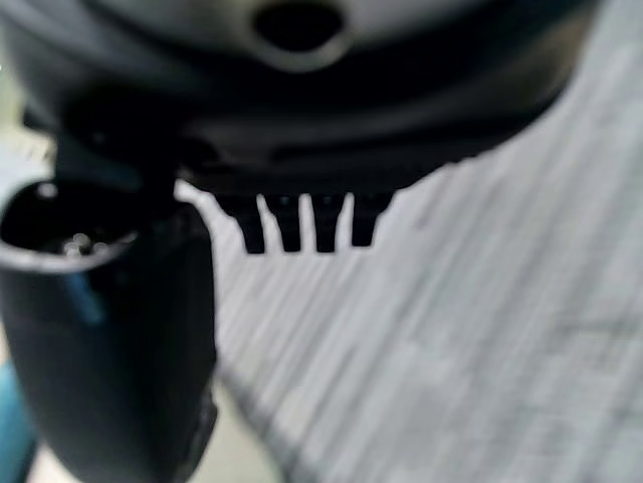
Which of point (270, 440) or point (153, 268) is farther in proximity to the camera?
point (270, 440)

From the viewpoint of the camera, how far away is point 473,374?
0.541 m

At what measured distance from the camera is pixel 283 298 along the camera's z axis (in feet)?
3.005

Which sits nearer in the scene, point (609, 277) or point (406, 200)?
point (609, 277)

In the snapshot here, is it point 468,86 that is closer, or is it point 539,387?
point 468,86

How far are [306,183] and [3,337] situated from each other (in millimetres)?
68

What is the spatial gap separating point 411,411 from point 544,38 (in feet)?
2.159

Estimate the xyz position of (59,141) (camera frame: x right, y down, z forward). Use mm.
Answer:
(-46, -19, 53)

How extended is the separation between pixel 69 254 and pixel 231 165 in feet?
0.116

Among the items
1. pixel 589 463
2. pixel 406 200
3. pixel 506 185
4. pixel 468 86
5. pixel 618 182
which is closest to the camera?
pixel 468 86

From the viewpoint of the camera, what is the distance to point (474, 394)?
52.8 cm

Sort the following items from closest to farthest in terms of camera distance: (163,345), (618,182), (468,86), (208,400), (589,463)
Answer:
(468,86) < (163,345) < (208,400) < (589,463) < (618,182)

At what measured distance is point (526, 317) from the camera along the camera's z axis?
1.714 ft

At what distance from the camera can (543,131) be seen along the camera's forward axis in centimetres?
61.2

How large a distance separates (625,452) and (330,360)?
0.519m

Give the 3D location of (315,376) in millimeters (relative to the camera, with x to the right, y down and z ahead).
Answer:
(-12, 311, 753)

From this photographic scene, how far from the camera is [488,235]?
0.613m

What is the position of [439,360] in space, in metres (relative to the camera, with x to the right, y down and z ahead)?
(0.230, 0.211, 0.587)

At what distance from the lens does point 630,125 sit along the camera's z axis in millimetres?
518

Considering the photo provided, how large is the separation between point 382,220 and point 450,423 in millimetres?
461

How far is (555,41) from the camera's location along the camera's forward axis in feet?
0.134

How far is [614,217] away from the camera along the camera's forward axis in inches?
19.42

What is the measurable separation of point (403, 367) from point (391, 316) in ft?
0.360
